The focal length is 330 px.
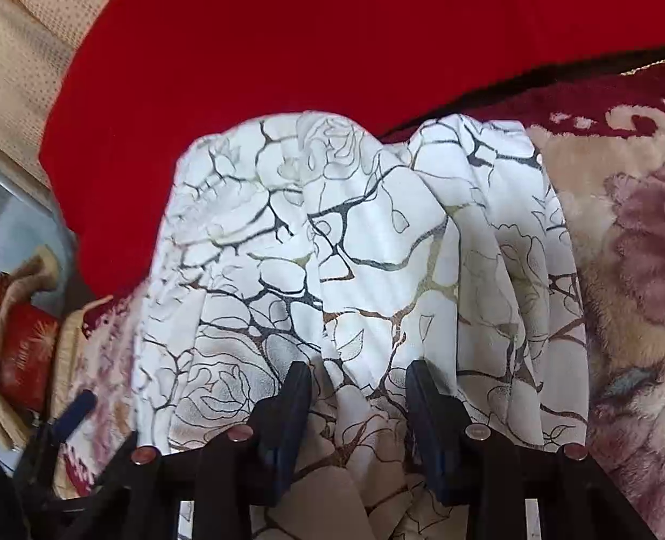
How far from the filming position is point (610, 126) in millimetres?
158

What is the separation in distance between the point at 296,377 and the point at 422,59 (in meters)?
0.308

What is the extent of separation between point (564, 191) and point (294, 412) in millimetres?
188

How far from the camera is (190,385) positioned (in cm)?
10.4

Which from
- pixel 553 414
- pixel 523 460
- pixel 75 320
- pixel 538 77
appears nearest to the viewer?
pixel 523 460

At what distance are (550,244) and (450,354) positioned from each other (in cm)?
9.0

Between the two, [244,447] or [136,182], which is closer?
[244,447]

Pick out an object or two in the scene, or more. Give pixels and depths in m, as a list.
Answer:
- white patterned garment [350, 238]: 0.114 m

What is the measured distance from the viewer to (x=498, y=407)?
9.1 centimetres

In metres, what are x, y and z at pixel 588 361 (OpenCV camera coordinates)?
(0.113, 0.040, 0.110)

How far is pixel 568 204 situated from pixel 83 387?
2.824ft

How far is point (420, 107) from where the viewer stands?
0.290 m

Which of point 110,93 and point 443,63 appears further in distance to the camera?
point 110,93

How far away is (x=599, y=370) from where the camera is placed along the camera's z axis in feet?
0.344

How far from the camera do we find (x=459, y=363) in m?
0.096

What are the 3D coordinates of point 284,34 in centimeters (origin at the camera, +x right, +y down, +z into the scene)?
(-6.1, -27.3, 31.2)

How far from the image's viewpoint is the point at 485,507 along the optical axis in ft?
0.149

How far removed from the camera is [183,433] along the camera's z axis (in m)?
0.094
